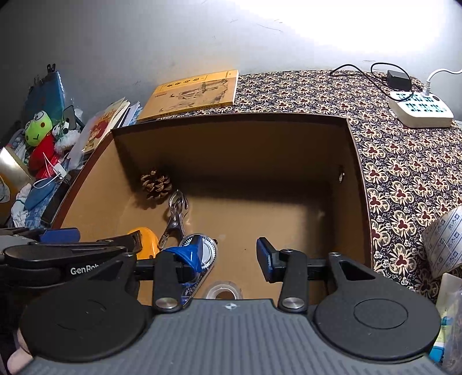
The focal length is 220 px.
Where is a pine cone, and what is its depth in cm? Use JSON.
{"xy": [158, 185], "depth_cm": 29.4}
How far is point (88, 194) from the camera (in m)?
0.248
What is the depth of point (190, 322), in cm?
4.8
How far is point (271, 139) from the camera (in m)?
0.242
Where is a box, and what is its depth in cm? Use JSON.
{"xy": [281, 177], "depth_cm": 28.9}
